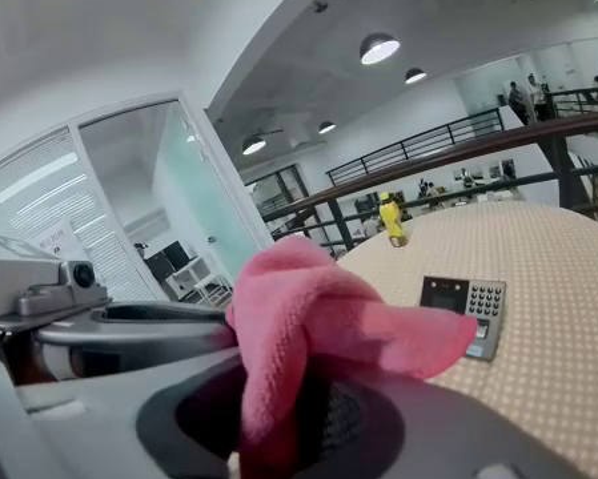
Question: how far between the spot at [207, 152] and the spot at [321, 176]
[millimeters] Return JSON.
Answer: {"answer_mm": 7086}

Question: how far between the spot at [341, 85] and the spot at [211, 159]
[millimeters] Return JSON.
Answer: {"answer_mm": 5614}

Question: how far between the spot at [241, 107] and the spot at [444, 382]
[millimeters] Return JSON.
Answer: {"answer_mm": 6068}

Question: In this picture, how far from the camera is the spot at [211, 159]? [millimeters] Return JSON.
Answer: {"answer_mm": 1763}

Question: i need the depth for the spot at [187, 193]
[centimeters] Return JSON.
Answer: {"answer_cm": 246.8}

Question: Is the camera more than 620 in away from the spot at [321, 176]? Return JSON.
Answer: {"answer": false}

